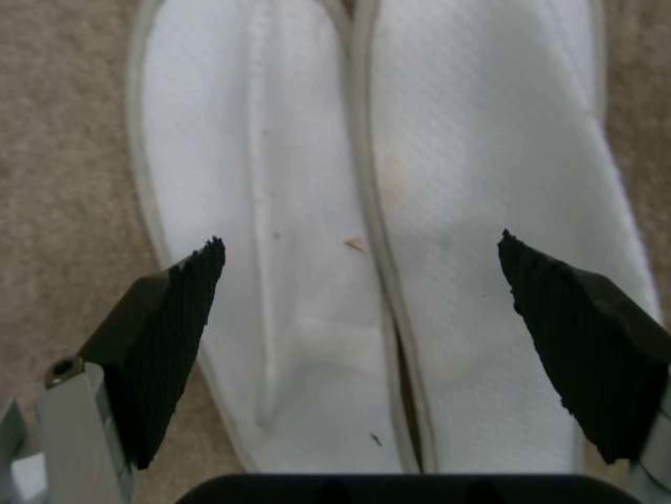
Input: Camera-to-point <163, 88> range?
Output: 0.138 m or so.
Input: How far off is point <161, 75> from whoever took this picture?
Output: 0.138 m, roughly.
Input: What's the depth of point <30, 103> in this frame?
Output: Close to 0.160 m.
Input: From where this photo was taken, how far away is point <349, 253>?
Output: The depth is 0.157 m.
